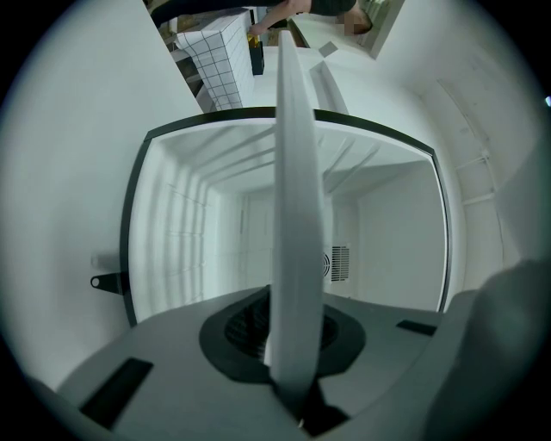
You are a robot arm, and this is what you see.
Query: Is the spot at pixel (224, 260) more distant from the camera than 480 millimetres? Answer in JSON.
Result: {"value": false}
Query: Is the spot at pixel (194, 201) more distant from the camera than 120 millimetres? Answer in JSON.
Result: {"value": true}
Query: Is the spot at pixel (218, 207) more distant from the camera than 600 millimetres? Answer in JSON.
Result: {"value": false}
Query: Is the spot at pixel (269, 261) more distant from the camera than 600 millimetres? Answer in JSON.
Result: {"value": false}
